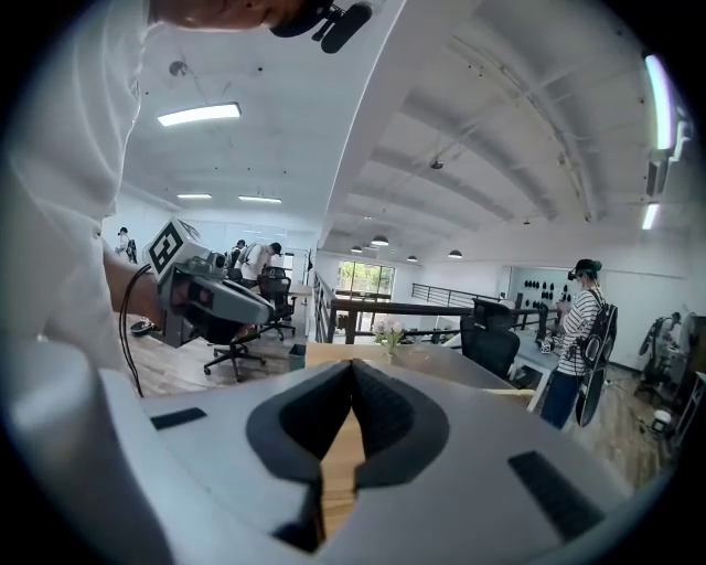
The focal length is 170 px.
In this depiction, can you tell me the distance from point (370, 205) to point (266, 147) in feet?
10.739

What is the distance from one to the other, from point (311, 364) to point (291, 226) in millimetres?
5138

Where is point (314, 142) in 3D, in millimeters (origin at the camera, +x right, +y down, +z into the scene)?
(-747, -2711, 2691)

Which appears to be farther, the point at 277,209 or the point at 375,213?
the point at 375,213

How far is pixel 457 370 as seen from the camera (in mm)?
480

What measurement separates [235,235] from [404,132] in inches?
209.04

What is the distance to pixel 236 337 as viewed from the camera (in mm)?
217

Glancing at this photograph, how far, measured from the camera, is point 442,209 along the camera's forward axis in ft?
15.613

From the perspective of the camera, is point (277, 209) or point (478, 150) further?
point (277, 209)

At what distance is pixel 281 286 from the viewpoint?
7.609 ft

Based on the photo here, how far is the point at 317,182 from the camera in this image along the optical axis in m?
4.231

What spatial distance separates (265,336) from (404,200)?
489.6 cm

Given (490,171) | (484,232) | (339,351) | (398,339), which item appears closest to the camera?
(398,339)

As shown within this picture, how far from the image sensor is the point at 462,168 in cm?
273.8

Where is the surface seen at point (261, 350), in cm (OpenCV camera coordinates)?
(-123.8, 95.5, 200.8)

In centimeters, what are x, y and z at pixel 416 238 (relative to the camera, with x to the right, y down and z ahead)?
(263.5, -172.1, 654.9)

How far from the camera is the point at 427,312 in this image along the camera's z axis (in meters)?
1.281

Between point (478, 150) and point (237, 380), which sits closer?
point (237, 380)

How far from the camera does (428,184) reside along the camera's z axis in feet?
11.875

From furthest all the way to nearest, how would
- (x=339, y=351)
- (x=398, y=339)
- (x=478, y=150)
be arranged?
(x=478, y=150) → (x=339, y=351) → (x=398, y=339)

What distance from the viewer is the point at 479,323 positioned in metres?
0.927

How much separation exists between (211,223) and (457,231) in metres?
9.155

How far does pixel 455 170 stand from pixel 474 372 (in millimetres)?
4093
